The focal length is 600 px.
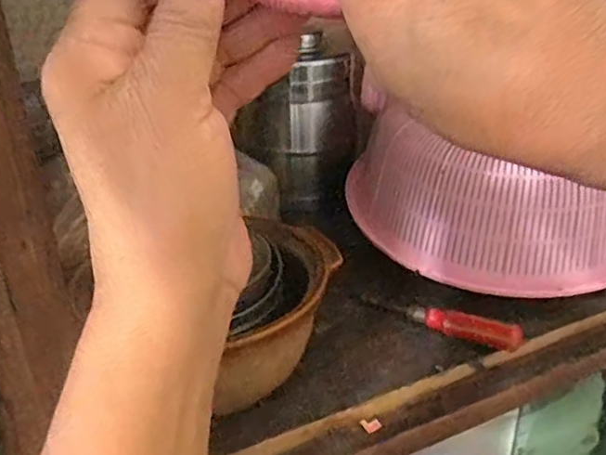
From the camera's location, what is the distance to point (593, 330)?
63.7 cm

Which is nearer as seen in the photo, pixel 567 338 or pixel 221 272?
pixel 221 272

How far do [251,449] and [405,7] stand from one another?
1.295 ft

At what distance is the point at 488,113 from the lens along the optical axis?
191mm

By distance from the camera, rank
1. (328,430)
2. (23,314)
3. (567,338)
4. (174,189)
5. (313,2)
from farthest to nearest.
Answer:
(567,338), (328,430), (23,314), (313,2), (174,189)

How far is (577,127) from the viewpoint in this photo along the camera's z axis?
186 millimetres

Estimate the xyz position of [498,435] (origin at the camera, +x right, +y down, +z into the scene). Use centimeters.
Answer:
(22.6, 24.0, 70.3)

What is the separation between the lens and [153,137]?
0.173 meters

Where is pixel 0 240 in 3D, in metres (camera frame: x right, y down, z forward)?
(-0.126, 0.005, 0.248)

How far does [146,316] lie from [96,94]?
0.221 feet

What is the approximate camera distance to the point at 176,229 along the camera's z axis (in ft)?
0.579

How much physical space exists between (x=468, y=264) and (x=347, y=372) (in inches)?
6.80

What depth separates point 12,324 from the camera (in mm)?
266

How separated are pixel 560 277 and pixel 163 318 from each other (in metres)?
0.511

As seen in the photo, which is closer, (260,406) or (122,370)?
(122,370)

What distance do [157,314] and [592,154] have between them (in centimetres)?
14.3

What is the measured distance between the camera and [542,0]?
182 mm

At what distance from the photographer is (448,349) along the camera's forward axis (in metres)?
0.578

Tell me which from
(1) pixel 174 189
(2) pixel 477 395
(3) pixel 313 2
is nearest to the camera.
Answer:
(1) pixel 174 189

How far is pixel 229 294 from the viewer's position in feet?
0.661

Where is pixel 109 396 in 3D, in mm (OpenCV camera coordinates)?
(-58, 51, 181)

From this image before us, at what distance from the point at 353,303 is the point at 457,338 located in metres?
0.114

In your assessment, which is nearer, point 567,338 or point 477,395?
point 477,395
